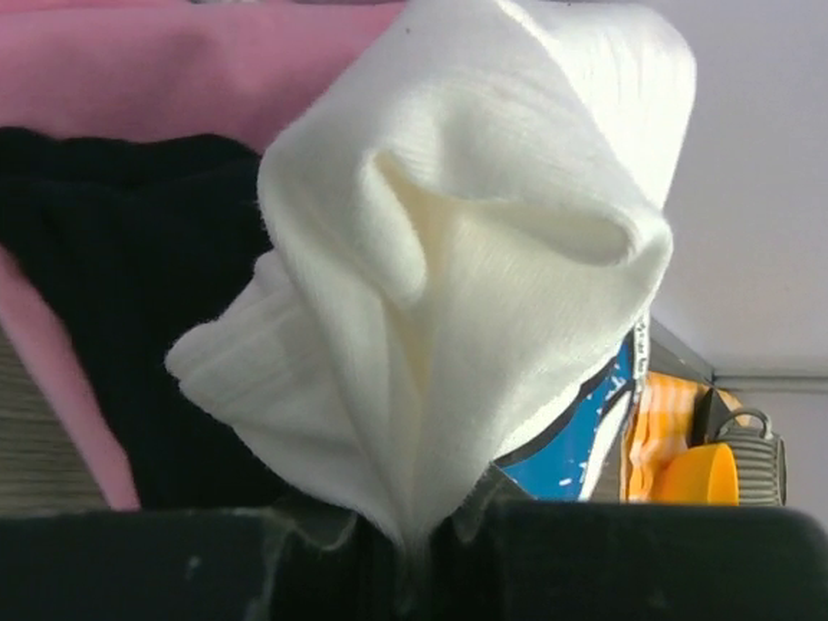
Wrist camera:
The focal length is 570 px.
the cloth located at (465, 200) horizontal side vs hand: right
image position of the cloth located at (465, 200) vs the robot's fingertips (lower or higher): higher
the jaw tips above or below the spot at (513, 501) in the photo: above
